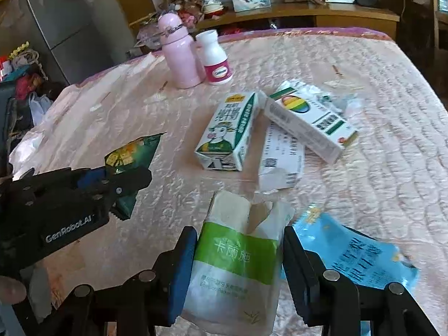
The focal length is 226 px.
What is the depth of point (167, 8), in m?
1.248
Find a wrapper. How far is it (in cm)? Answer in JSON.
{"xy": [130, 154], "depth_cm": 18.1}
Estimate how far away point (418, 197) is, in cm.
17.6
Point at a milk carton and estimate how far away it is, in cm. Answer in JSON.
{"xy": [228, 132], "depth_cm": 24.9}
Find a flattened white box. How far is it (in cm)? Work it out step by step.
Position in the image: (282, 158)
Edges: (261, 156), (303, 164)
Span in the image = √((303 - 261)² + (164 - 156)²) = 43 px
Actual span ≈ 4.5 cm
Depth = focal length · actual span / span in the image = 226 · 4.5 / 43 = 23.7 cm
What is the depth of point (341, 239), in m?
0.160
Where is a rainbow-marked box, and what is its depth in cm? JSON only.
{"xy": [309, 119], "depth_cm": 22.2}
